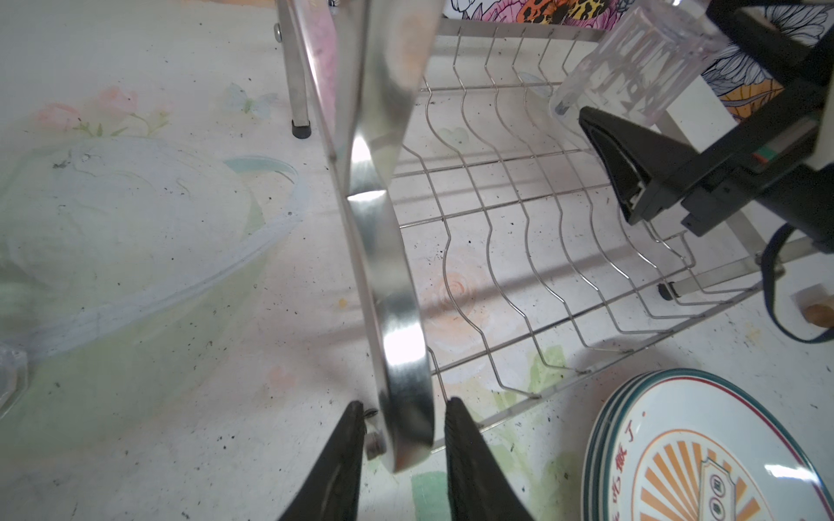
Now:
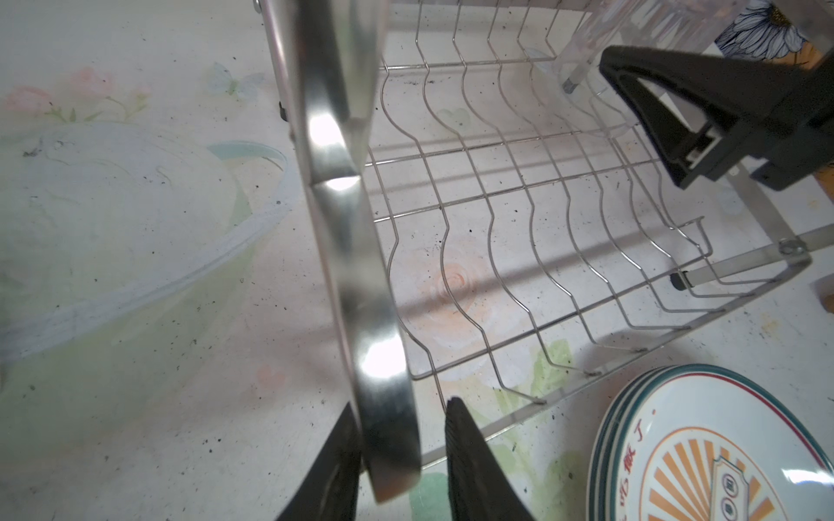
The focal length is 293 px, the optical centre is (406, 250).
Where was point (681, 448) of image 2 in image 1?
[671, 450]
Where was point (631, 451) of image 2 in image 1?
[622, 451]
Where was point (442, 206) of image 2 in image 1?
[444, 218]
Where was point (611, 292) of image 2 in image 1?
[602, 299]
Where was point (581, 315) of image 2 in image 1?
[574, 321]
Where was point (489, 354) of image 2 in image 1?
[488, 356]
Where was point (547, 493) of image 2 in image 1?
[544, 492]
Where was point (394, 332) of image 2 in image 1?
[415, 322]
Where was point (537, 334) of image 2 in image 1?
[533, 337]
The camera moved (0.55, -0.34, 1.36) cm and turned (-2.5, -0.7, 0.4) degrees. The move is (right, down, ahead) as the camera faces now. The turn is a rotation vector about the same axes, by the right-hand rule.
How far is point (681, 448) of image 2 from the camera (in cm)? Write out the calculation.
Match in image 1: (671, 450)
Lens distortion: small, but non-square pixels can throw off triangulation
Depth by eye: about 20.0 cm
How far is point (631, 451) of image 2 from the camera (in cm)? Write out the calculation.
Match in image 1: (622, 451)
Lens distortion: small, but non-square pixels can throw off triangulation
Depth by eye: about 18.5 cm
